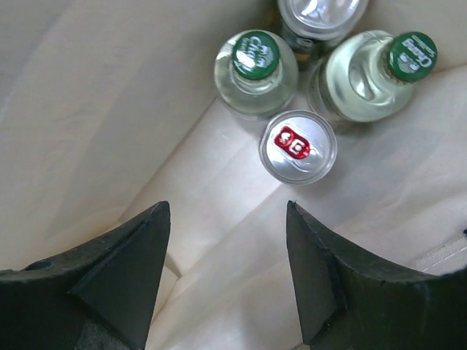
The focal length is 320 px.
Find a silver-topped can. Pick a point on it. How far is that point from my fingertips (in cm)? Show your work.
Where the fingertips would meet: at (226, 209), depth ≈ 14.9 cm
Silver-topped can: at (298, 144), depth ≈ 21.3 cm
Ahead = object depth - fingertip depth = 21.3 - 14.9 = 6.4 cm
Right of the fingertips ≈ 4.6 cm
Down from the fingertips ≈ -3.6 cm
Distance = √(ahead² + right² + down²) = √(6.4² + 4.6² + (-3.6)²) = 8.7 cm
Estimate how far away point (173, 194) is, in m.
0.358
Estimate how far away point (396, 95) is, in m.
0.207
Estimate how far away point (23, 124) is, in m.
0.135
